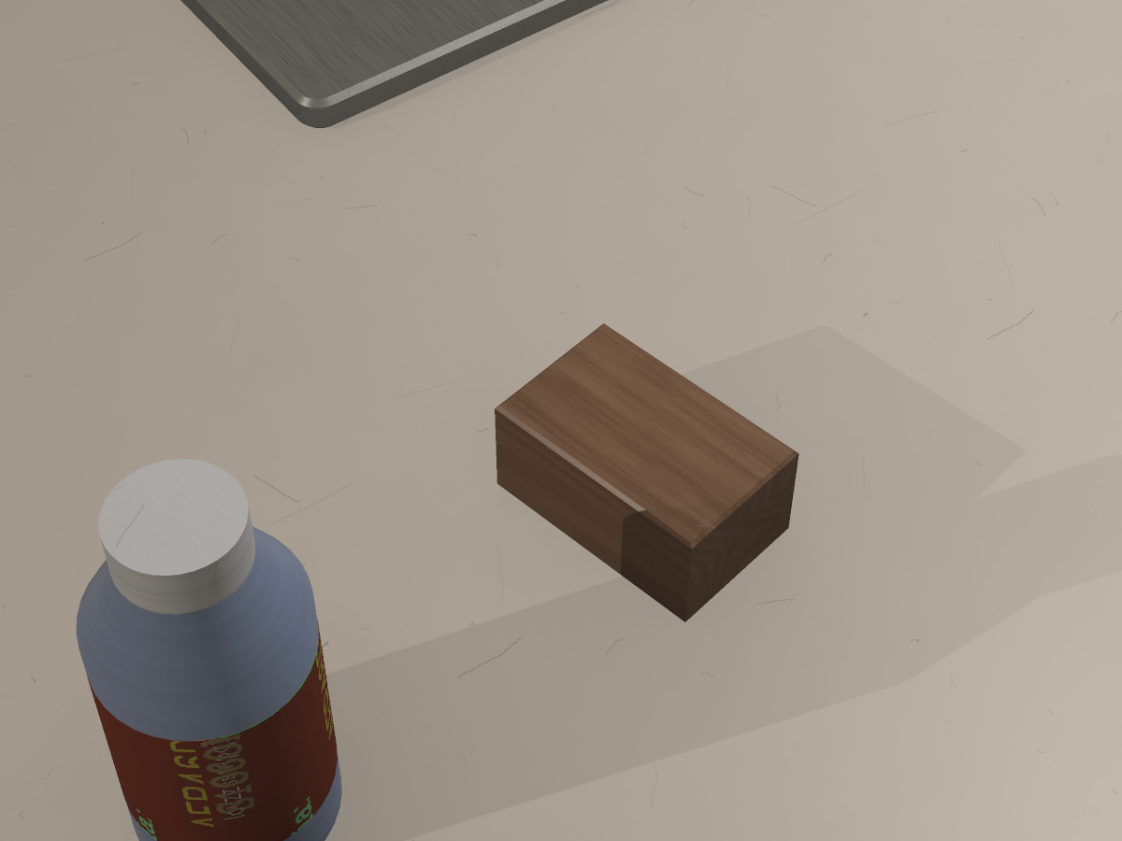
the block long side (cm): 7.6
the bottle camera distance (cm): 41.7
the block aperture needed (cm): 5.2
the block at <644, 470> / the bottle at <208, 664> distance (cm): 14.2
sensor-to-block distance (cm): 51.8
